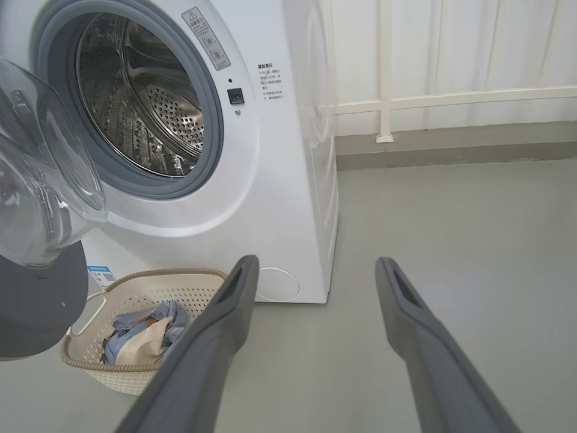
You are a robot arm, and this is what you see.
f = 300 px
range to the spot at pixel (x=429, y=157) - 119 centimetres
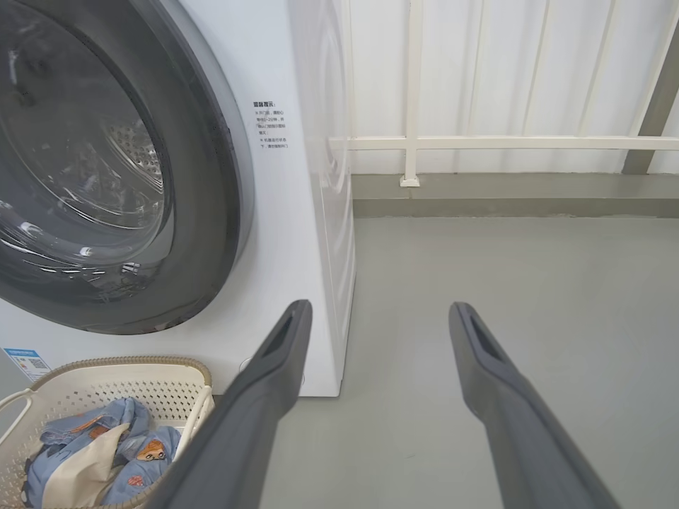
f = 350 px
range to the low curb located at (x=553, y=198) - 114 centimetres
